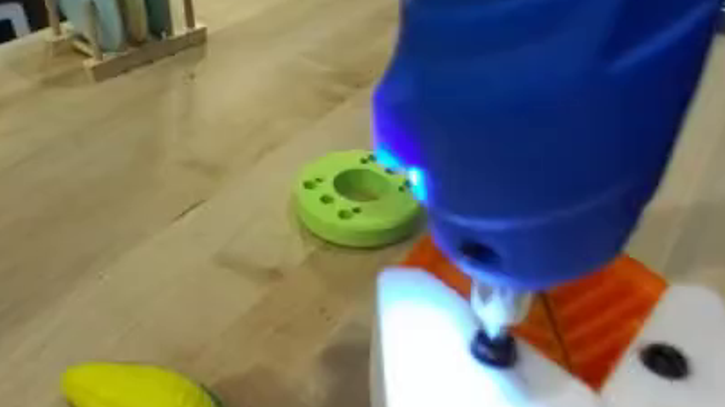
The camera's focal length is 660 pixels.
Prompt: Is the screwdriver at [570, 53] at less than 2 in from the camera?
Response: no

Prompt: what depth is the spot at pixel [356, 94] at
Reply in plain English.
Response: 23 in from the camera.

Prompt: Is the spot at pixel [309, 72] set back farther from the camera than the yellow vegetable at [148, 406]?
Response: yes

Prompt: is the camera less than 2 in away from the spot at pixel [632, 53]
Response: no

